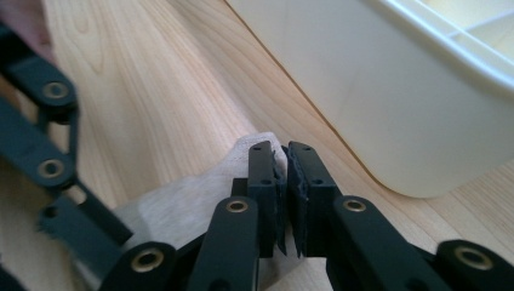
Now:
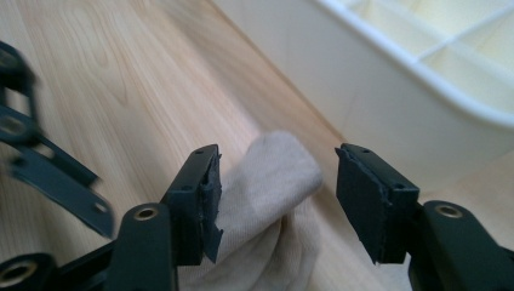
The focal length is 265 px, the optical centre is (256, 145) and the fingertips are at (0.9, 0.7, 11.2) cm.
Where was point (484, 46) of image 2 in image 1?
[497, 45]
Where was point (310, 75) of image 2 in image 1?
[306, 55]
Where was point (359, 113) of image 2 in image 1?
[356, 98]
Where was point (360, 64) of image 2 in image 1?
[363, 32]
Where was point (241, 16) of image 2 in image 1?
out of view
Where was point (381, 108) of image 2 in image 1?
[382, 89]
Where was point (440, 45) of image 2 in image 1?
[457, 33]
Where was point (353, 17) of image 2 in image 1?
out of view
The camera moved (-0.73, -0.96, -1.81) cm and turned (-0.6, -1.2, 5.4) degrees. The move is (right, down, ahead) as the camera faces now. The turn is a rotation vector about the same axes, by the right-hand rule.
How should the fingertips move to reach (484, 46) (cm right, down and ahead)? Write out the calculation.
Same point in image 1: (497, 45)
Lens distortion: small
With the camera's turn undone = (497, 45) rotated by (0.6, 1.2, -5.4) degrees = (497, 17)
Parallax in y = 17 - 46 = -29 px
Pixels from centre = 17 - 145 = -128 px
Depth = (focal length × move down - pixels from centre × move ahead) / parallax = (265 × (-0.96) - (-128) × (-1.81)) / (-29) = (-254.4 - 231.68) / (-29) = -486.08 / (-29) = 16.8 cm
Right of the camera = (x - centre x) × depth / focal length = (484 - 256) × 16.8 / 265 = 14.5 cm
Down from the camera = (y - centre y) × depth / focal length = (46 - 145) × 16.8 / 265 = -6.3 cm
Offset = (right, down, depth) - fingertips = (14.5, -6.3, 16.8) - (0.9, 0.7, 11.2) = (13.6, -7.0, 5.6) cm
Is that point where the fingertips would close? no
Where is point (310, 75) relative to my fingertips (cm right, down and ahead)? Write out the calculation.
Same point in image 1: (306, 55)
Lens distortion: small
With the camera's turn undone = (306, 55) rotated by (0.6, 1.2, -5.4) degrees = (303, 47)
Parallax in y = 47 - 75 = -28 px
Pixels from centre = 47 - 145 = -98 px
Depth = (focal length × move down - pixels from centre × move ahead) / parallax = (265 × (-0.96) - (-98) × (-1.81)) / (-28) = (-254.4 - 177.38) / (-28) = -431.78 / (-28) = 15.4 cm
Right of the camera = (x - centre x) × depth / focal length = (310 - 256) × 15.4 / 265 = 3.1 cm
Down from the camera = (y - centre y) × depth / focal length = (75 - 145) × 15.4 / 265 = -4.1 cm
Offset = (right, down, depth) - fingertips = (3.1, -4.1, 15.4) - (0.9, 0.7, 11.2) = (2.2, -4.8, 4.2) cm
Is that point where the fingertips would close? no
